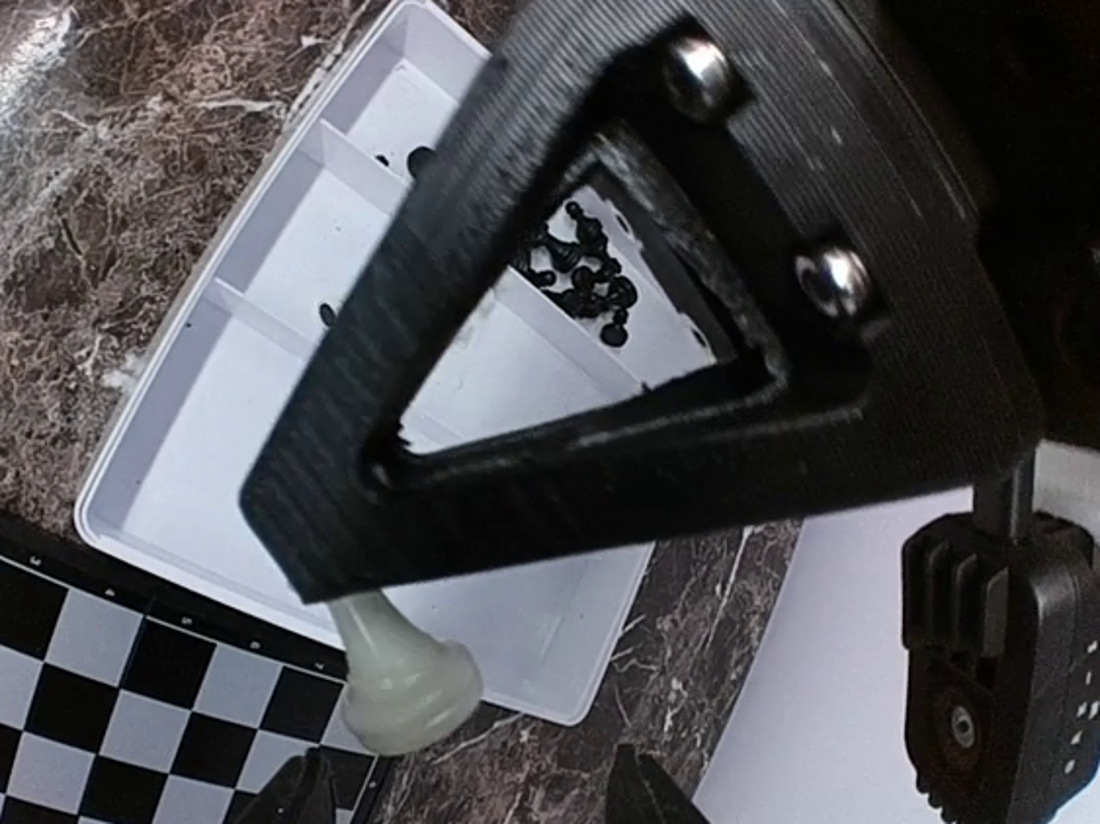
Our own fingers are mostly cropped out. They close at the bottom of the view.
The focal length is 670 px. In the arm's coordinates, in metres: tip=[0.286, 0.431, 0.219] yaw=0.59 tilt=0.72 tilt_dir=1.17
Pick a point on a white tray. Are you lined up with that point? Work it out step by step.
White tray: at (159, 500)
Going straight down, the gripper lands at: (184, 549)
Offset right in the picture ≈ -0.009 m
Offset up in the picture ≈ 0.021 m
Picture right, in the arm's axes = (cos(yaw), sin(yaw)) = (cos(0.59), sin(0.59)) = (0.831, 0.556)
Picture up, in the arm's axes = (-sin(yaw), cos(yaw)) = (-0.556, 0.831)
Move = offset right × picture right + offset up × picture up = -0.009 × (0.831, 0.556) + 0.021 × (-0.556, 0.831) = (-0.019, 0.012) m
New position = tip + move = (0.286, 0.431) + (-0.019, 0.012) = (0.267, 0.443) m
Distance to move = √((-0.019)² + 0.012²) = 0.022 m
Lined up (within 0.02 m)? 0.022 ≥ 0.02, so no
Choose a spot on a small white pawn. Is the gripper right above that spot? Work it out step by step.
Small white pawn: at (415, 686)
Going straight down, the gripper lands at: (184, 549)
Offset right in the picture ≈ -0.014 m (as if seen from straight overhead; perspective puts the point's pixel right of the landing spot)
Offset up in the picture ≈ 0.025 m (as if seen from straight overhead; perspective puts the point's pixel below the landing spot)
Picture right, in the arm's axes = (cos(yaw), sin(yaw)) = (cos(0.59), sin(0.59)) = (0.831, 0.556)
Picture up, in the arm's axes = (-sin(yaw), cos(yaw)) = (-0.556, 0.831)
Move = offset right × picture right + offset up × picture up = -0.014 × (0.831, 0.556) + 0.025 × (-0.556, 0.831) = (-0.026, 0.013) m
New position = tip + move = (0.286, 0.431) + (-0.026, 0.013) = (0.260, 0.444) m
Distance to move = √((-0.026)² + 0.013²) = 0.029 m
Lined up (within 0.02 m)? 0.029 ≥ 0.02, so no
